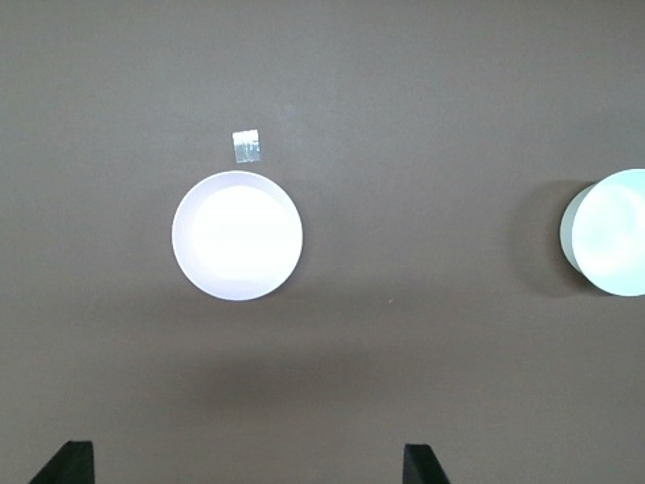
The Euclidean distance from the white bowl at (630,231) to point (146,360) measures 0.502 m.
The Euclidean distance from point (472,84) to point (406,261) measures 0.182 m.
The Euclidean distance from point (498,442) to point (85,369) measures 0.444 m.
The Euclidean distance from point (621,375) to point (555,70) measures 0.322 m.
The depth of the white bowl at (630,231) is 0.535 m.
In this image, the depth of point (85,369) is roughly 0.524 m.
